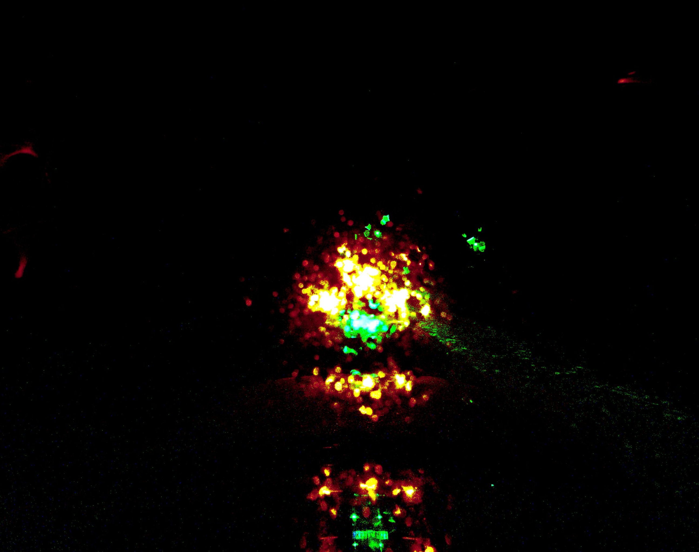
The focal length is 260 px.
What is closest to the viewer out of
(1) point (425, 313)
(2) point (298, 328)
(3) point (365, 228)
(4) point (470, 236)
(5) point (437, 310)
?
(2) point (298, 328)

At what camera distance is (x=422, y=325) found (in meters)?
7.20

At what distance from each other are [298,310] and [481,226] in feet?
39.5

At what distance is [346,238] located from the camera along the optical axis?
166ft

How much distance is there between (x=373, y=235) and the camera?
163 feet

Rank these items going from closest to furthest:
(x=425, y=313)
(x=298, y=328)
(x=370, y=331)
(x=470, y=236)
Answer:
1. (x=370, y=331)
2. (x=298, y=328)
3. (x=425, y=313)
4. (x=470, y=236)

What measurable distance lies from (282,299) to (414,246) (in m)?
14.4

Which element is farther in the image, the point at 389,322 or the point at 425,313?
the point at 425,313

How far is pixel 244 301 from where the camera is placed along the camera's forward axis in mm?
17076

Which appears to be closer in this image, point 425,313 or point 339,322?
point 339,322

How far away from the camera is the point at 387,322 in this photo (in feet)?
16.3

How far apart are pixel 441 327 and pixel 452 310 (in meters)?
3.32

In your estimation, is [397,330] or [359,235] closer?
[397,330]

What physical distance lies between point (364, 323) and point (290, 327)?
3715 millimetres

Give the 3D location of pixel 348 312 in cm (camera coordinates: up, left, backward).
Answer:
(-72, 11, -502)

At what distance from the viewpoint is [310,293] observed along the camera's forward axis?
50.8 meters

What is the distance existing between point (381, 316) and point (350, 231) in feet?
152

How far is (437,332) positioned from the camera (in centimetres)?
639

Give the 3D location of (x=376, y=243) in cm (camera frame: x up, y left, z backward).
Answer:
(582, -423, -4936)

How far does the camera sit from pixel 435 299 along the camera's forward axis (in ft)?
40.0

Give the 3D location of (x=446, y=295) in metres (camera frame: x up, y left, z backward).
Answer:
(-0.83, -3.67, -10.42)

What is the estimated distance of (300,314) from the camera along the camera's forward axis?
10552 millimetres

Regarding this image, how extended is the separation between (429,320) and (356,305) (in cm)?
372
